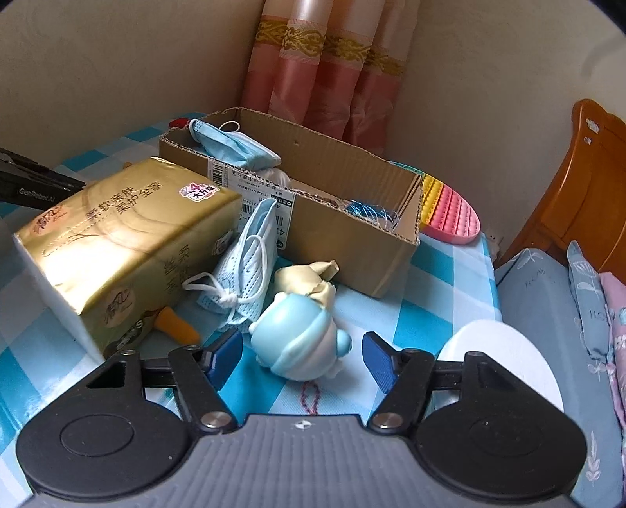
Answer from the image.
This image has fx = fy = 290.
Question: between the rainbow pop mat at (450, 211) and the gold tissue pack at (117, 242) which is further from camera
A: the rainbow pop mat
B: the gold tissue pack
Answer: A

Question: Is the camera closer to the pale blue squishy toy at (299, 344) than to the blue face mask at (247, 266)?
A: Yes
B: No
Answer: A

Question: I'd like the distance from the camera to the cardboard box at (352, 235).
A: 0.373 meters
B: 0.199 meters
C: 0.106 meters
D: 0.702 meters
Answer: B

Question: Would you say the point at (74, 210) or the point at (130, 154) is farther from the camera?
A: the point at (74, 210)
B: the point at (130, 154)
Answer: B

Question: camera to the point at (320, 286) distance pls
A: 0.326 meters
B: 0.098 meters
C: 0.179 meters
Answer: C

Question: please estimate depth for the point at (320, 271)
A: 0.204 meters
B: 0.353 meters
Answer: A

